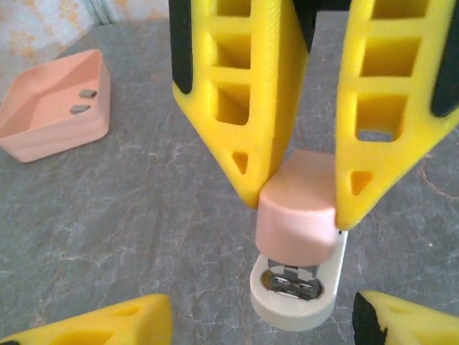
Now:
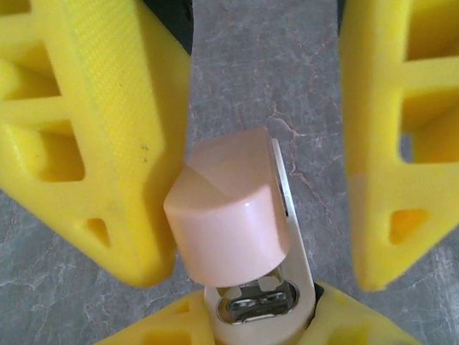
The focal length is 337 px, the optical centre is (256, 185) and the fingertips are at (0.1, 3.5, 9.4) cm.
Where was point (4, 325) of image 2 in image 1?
[71, 294]
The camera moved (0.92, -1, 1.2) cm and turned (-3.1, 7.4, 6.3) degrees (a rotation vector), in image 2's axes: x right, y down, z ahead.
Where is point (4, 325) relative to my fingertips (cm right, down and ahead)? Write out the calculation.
Match in image 1: (71, 294)
Lens distortion: small
Without the rotation = (71, 294) rotated by (3.1, -7.4, -6.3) degrees = (27, 305)
Parallax in x = 27 − 4 = 23 px
Pixels from centre = 27 − 256 = -229 px
Depth = (focal length × move right − pixels from centre × move ahead) ÷ parallax = (337 × 0.92 − (-229) × 1.2) ÷ 23 = (310.04 − (-274.8)) ÷ 23 = 584.84 ÷ 23 = 25.4 cm
Right of the camera ≈ -19.3 cm
Down from the camera ≈ 10.7 cm
From the fingertips = (right, down, depth) − fingertips = (-19.3, 10.7, 25.4) − (0.1, 3.5, 9.4) = (-19.4, 7.2, 16.0) cm
If I closed now, would that point be between the fingertips? no
